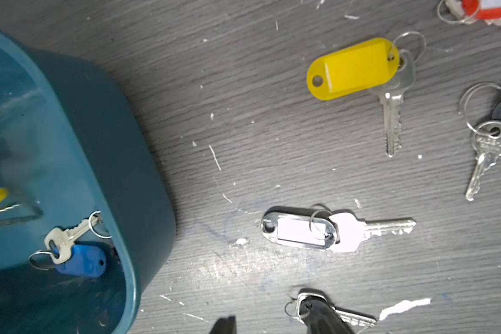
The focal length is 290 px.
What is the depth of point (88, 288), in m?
0.222
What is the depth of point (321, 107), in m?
0.171
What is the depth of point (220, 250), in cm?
20.8
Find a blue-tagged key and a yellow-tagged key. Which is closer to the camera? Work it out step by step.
Blue-tagged key: at (86, 263), depth ≈ 21.9 cm
Yellow-tagged key: at (358, 68), depth ≈ 15.8 cm
Comparison: 15.8 < 21.9
Closer: yellow-tagged key
